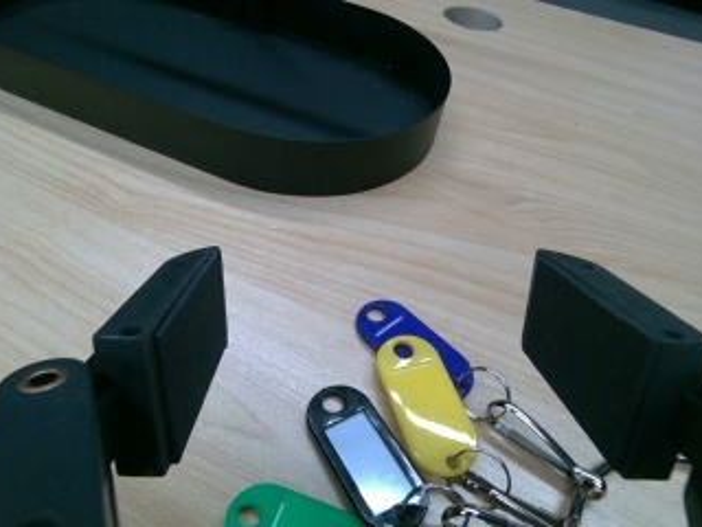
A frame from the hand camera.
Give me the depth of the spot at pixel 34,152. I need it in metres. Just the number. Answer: 0.216
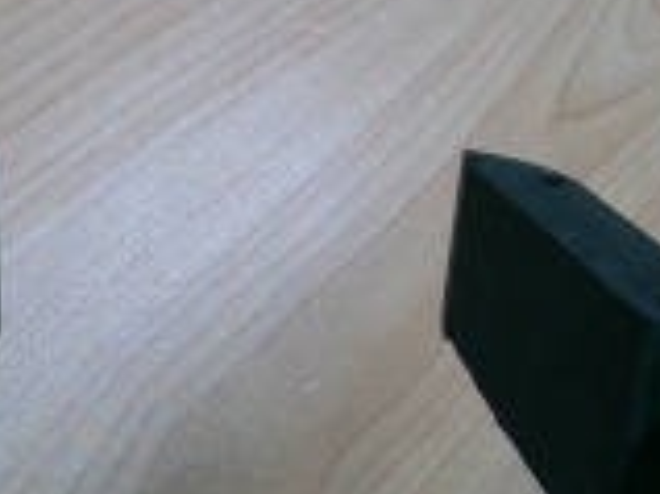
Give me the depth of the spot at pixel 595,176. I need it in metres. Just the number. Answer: 0.191
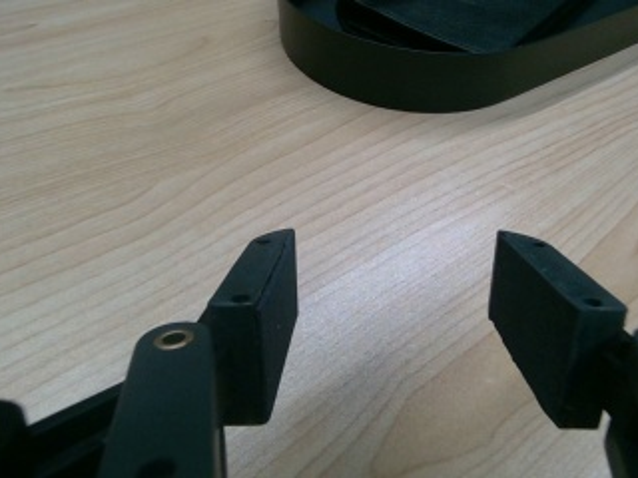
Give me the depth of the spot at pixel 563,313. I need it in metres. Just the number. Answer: 0.070
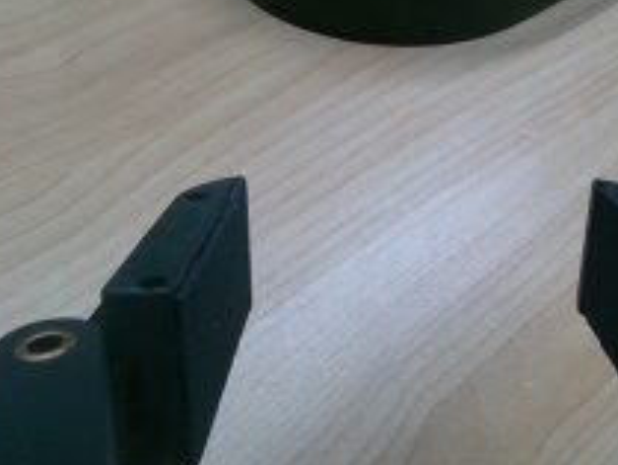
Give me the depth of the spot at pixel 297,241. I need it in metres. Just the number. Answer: 0.178
